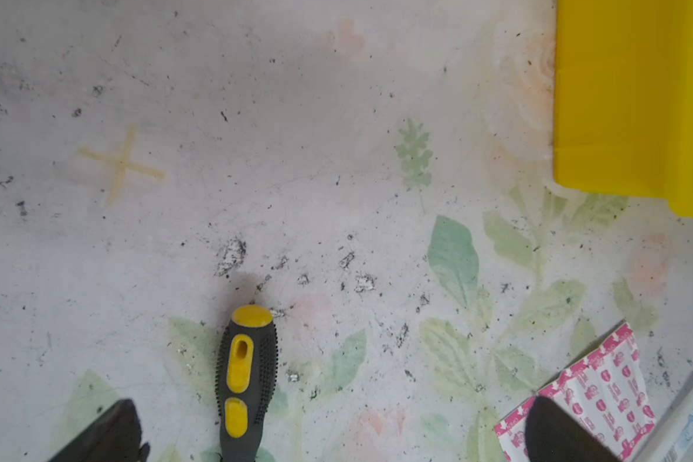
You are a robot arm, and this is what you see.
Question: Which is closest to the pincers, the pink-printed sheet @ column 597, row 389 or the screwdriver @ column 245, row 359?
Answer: The screwdriver.

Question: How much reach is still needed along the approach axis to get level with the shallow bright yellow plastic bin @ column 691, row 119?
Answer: Approximately 3.9in.

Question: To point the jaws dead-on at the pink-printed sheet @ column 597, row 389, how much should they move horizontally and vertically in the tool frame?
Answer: 6.9in right; 5.3in down.

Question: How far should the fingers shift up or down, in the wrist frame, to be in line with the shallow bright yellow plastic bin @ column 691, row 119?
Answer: 1.6in up.

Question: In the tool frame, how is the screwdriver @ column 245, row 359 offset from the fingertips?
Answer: 1.4in left; 1.7in down; 2.3in forward.

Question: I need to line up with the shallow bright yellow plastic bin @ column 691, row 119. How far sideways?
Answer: 6.0in right.

